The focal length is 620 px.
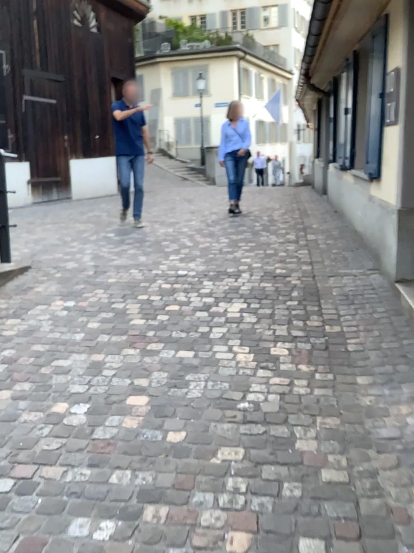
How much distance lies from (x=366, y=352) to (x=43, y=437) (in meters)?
1.72

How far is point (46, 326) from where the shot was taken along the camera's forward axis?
157 inches

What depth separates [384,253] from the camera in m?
4.66

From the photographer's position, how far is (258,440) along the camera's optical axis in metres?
2.57

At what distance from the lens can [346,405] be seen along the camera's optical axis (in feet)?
9.26

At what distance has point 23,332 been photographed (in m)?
3.91

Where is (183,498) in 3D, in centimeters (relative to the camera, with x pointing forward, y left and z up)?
(222, 8, -77)

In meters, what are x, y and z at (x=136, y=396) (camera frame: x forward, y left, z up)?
(2.99, 0.34, -0.57)

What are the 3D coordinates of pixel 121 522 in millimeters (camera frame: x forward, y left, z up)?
(2101, 282, -810)

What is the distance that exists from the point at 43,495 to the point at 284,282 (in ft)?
9.68

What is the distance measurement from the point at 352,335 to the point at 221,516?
177 centimetres

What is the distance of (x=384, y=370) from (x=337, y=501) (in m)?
1.09

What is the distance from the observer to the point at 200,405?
9.46 ft

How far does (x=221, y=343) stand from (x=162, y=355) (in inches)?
14.1

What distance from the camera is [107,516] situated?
2.13 meters

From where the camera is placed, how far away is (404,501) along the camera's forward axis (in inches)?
84.9

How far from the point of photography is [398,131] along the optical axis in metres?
4.15
